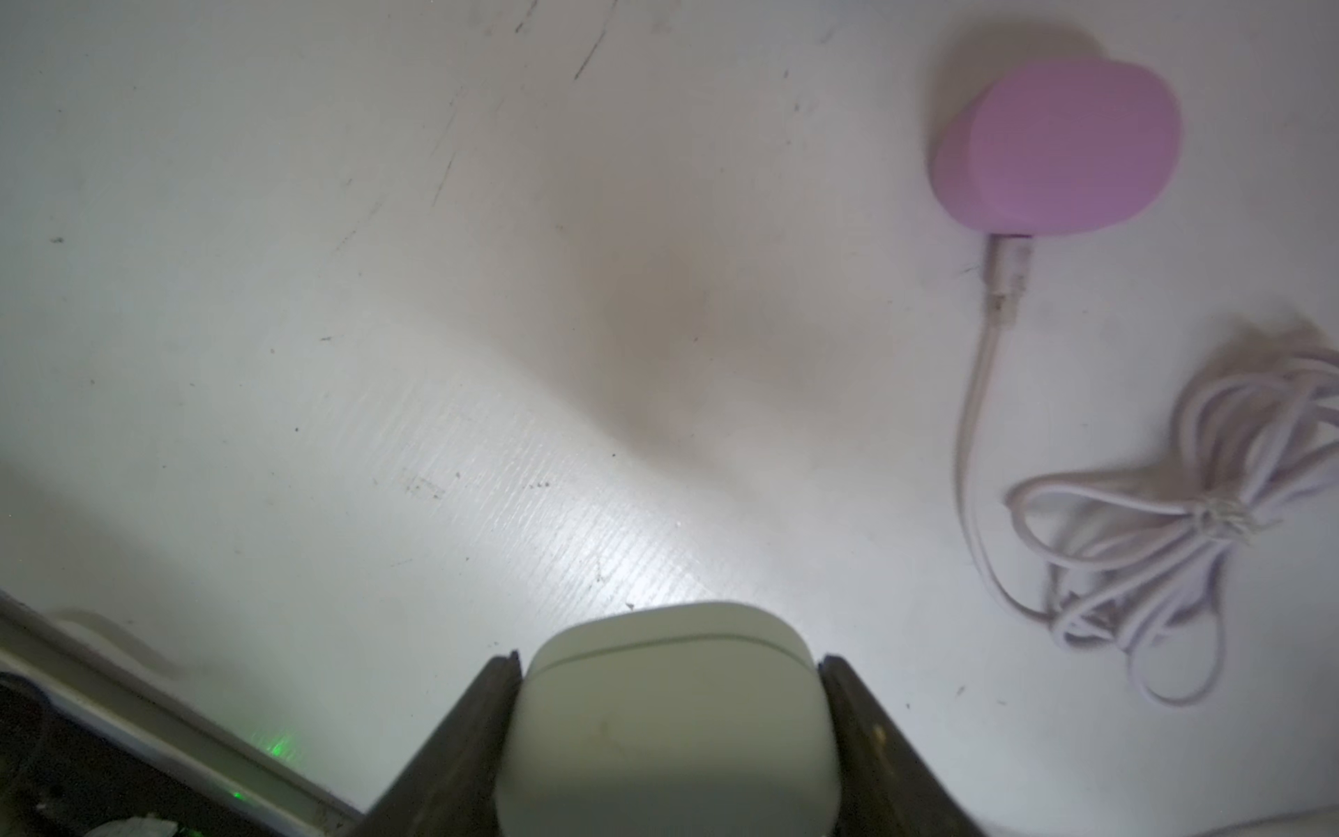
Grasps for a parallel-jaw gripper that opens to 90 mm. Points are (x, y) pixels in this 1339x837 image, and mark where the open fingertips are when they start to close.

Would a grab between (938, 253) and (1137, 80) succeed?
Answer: Yes

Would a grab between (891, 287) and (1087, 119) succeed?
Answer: No

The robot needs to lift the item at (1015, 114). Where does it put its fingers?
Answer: [[1013, 38], [1060, 287]]

